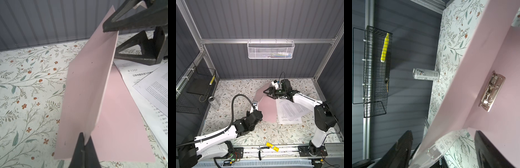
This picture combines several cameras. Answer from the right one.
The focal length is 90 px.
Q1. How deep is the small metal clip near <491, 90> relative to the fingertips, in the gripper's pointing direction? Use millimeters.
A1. Around 146 mm

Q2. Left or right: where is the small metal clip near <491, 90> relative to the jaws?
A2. Right

